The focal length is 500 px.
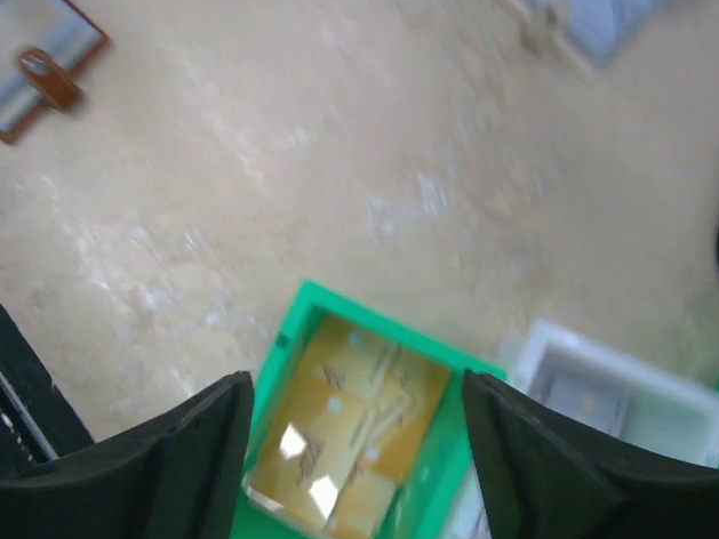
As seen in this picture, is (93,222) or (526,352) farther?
(93,222)

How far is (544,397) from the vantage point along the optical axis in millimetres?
322

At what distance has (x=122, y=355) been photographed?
339 millimetres

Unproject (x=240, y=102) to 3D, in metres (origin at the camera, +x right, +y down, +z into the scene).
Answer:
(-0.084, -0.118, 0.352)

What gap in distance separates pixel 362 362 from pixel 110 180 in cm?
21.6

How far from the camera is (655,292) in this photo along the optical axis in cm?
34.4

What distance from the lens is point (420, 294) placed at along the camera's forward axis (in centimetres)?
34.3

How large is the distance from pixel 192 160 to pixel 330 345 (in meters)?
0.161

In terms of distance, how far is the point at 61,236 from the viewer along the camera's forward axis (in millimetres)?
344

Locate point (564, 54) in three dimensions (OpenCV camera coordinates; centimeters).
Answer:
(14.7, -15.5, 35.4)

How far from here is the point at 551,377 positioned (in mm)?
322

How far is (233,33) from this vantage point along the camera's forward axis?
35.6cm

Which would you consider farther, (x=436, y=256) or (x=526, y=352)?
(x=436, y=256)

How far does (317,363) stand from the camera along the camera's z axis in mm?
332

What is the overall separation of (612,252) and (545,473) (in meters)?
0.306

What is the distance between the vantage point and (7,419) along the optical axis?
0.332 meters

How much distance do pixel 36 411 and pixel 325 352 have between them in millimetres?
202

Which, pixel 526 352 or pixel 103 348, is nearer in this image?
pixel 526 352

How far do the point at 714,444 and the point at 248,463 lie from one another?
266 mm

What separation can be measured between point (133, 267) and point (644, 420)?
34.0cm

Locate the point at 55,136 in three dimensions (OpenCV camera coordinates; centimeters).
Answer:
(-21.4, -9.4, 34.9)
